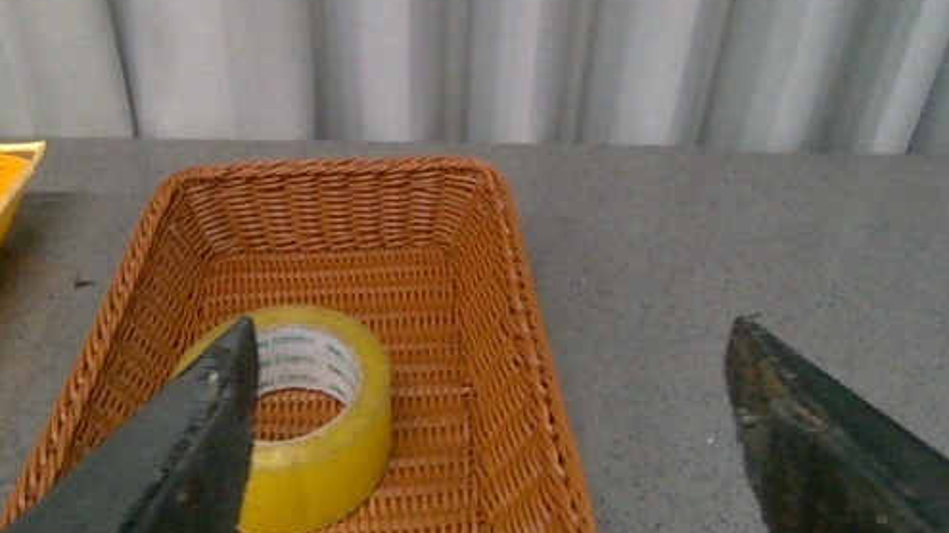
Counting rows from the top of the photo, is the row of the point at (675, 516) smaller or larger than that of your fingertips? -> larger
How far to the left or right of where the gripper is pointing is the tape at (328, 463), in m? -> 0.047m to the left
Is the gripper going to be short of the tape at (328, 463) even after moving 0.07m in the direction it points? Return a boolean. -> true
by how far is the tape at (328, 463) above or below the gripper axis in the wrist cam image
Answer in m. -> 0.219m down
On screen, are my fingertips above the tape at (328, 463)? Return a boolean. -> true
